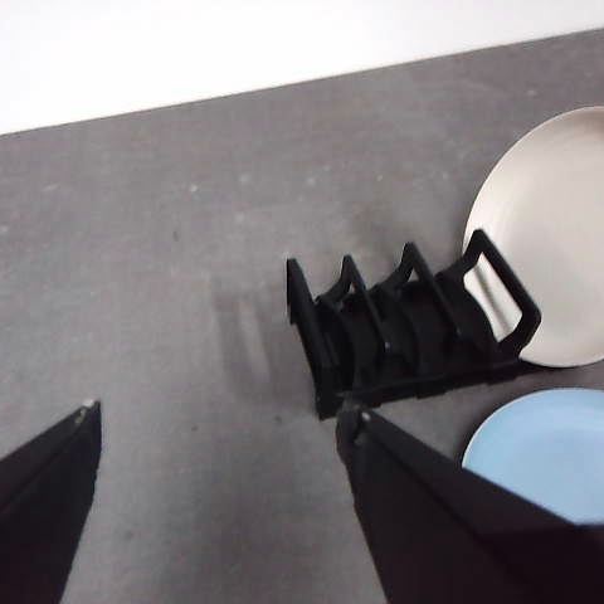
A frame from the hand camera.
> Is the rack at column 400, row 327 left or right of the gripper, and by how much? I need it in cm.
16.2cm right.
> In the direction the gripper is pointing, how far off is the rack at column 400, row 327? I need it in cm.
Approx. 35.9cm.
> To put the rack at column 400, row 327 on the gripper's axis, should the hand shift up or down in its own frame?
Down.
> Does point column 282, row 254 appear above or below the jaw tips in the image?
Above.
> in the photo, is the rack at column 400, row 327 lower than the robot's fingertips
No.
